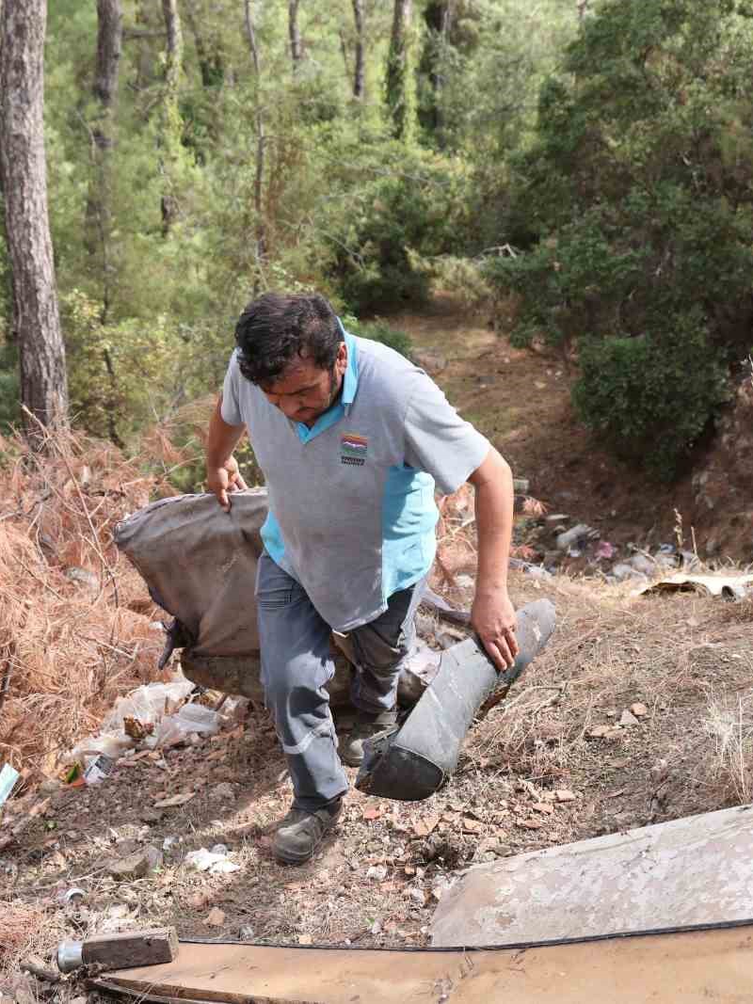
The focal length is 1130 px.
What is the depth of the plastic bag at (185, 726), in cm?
382.4
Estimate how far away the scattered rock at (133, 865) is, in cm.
298.4
